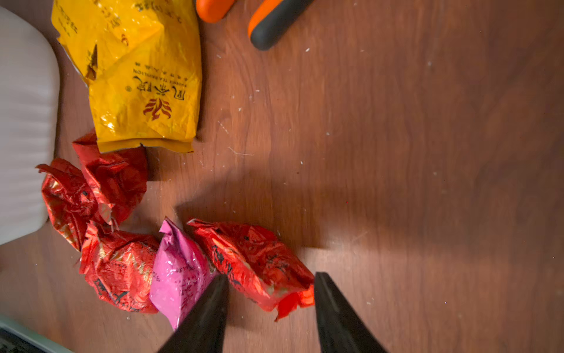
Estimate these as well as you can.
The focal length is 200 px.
The spot at pixel column 226, row 291 lies at roughly 93 millimetres from the camera.
The spot at pixel column 389, row 247 and the spot at pixel column 359, row 204 sit about 28 millimetres from each other.
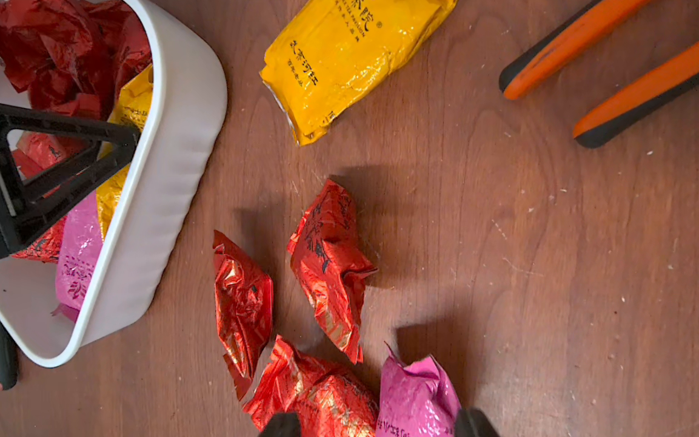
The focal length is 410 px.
The spot at pixel column 233, row 95 lies at roughly 283 millimetres from the camera.
The spot at pixel column 270, row 148 and the spot at pixel column 173, row 105 sit about 60 millimetres from each other.
